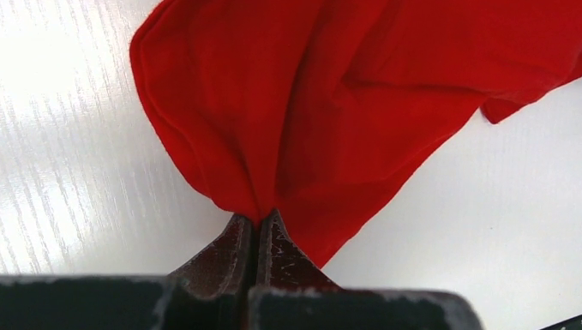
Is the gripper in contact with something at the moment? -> Yes, the gripper's fingers are pinching a piece of fabric.
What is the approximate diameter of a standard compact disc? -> About 12 centimetres.
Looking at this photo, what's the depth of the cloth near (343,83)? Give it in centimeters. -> Around 16.5 cm
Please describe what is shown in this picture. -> A dark gripper at the bottom edge of the picture pinches a piece of red cloth that spreads out over a pale surface.
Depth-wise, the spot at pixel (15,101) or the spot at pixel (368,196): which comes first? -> The spot at pixel (15,101)
